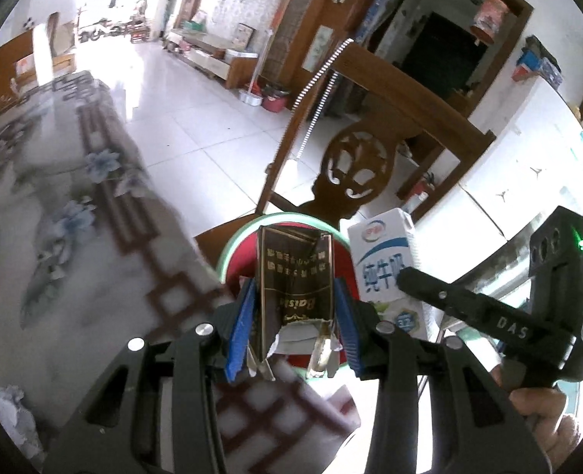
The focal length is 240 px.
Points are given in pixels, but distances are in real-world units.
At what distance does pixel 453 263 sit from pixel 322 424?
1574 millimetres

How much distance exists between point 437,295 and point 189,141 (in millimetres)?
1680

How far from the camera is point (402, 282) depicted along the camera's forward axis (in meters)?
0.152

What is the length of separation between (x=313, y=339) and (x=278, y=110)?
91.04 inches

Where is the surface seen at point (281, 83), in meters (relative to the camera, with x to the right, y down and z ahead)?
(-0.108, -1.540, 2.027)

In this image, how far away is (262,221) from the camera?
34.7 cm

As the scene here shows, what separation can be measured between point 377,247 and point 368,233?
14 mm

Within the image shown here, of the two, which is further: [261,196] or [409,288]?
[261,196]

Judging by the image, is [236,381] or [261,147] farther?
[261,147]

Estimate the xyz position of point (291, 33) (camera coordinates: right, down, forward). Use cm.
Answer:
(-1.1, -193.2, 164.7)

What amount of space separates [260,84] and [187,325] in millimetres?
2461

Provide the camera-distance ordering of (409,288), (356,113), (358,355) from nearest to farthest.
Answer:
(358,355) → (409,288) → (356,113)

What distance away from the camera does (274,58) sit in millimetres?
1901

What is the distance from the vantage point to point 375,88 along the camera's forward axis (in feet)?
1.359

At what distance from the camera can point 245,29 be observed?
1.930 metres

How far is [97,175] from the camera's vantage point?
0.205m

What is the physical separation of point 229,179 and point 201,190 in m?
0.193

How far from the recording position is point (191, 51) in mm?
2124

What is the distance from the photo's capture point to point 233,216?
120.7cm

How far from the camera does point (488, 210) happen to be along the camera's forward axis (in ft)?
3.271

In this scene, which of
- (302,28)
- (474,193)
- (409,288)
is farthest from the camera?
(302,28)

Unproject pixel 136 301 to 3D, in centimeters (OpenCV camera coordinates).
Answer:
(-12.7, 5.5, 16.0)

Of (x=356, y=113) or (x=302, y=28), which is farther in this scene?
(x=356, y=113)
